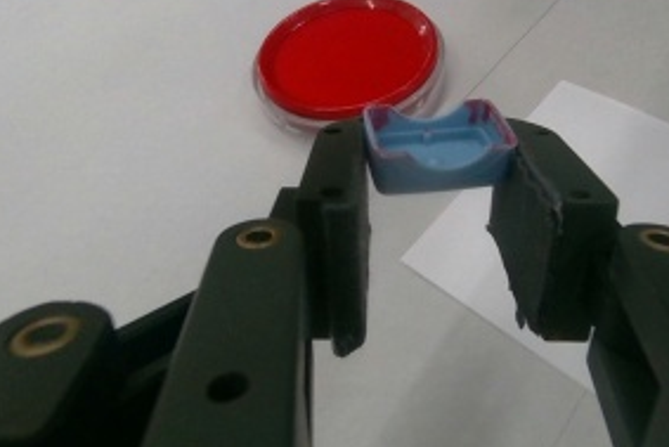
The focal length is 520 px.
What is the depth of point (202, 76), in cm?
23.5
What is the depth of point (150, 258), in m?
0.181
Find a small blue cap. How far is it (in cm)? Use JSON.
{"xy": [440, 145], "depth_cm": 8.4}
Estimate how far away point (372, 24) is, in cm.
22.4
